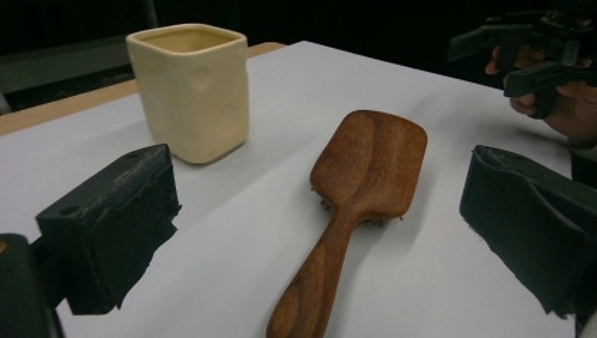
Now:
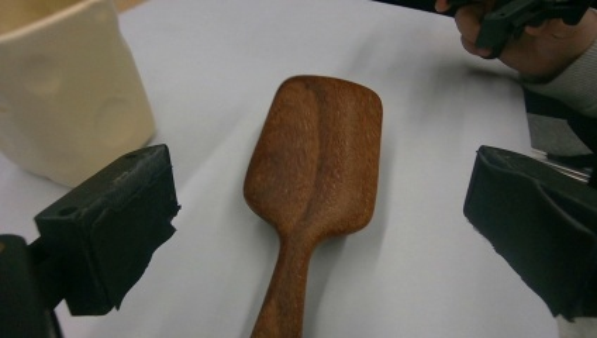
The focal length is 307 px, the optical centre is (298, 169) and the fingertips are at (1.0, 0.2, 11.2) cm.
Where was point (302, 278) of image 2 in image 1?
[346, 236]
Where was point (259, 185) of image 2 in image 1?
[323, 173]
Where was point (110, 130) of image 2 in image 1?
[223, 125]
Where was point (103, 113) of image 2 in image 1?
[223, 112]
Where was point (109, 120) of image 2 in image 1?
[225, 118]
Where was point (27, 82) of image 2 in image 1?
[192, 80]
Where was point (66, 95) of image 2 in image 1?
[208, 93]
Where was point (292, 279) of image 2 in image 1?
[339, 235]
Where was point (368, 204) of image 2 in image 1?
[405, 199]
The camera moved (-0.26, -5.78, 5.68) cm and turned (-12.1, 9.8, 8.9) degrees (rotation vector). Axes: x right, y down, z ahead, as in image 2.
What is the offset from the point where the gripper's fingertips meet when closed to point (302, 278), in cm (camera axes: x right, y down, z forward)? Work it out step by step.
Same point in image 1: (346, 236)
Lens distortion: small
Corrected for the turn = (346, 236) rotated by (12.1, -9.8, -8.9) degrees = (297, 166)
Shift in y = 166 - 278 = -112 px
Pixels from centre = 166 - 169 = -3 px
Depth = (focal length * move down - pixels from centre * move ahead) / shift = (307 * (-5.78) - (-3) * 5.68) / (-112) = (-1774.46 - (-17.04)) / (-112) = -1757.42 / (-112) = 15.7 cm
Right of the camera = (x - centre x) * depth / focal length = (302 - 298) * 15.7 / 307 = 0.2 cm
Down from the camera = (y - centre y) * depth / focal length = (278 - 169) * 15.7 / 307 = 5.6 cm
From the fingertips = (right, down, depth) - fingertips = (0.2, 5.6, 15.7) - (1.0, 0.2, 11.2) = (-0.8, 5.4, 4.5) cm
Between the fingers? no
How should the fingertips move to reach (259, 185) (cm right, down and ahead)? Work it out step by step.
Same point in image 1: (323, 173)
Lens distortion: small
Corrected for the turn = (323, 173) rotated by (12.1, -9.8, -8.9) degrees = (266, 108)
Shift in y = 108 - 185 = -77 px
Pixels from centre = 108 - 169 = -61 px
Depth = (focal length * move down - pixels from centre * move ahead) / shift = (307 * (-5.78) - (-61) * 5.68) / (-77) = (-1774.46 - (-346.48)) / (-77) = -1427.98 / (-77) = 18.5 cm
Right of the camera = (x - centre x) * depth / focal length = (259 - 298) * 18.5 / 307 = -2.4 cm
Down from the camera = (y - centre y) * depth / focal length = (185 - 169) * 18.5 / 307 = 1.0 cm
From the fingertips = (right, down, depth) - fingertips = (-2.4, 1.0, 18.5) - (1.0, 0.2, 11.2) = (-3.4, 0.8, 7.3) cm
Between the fingers? no
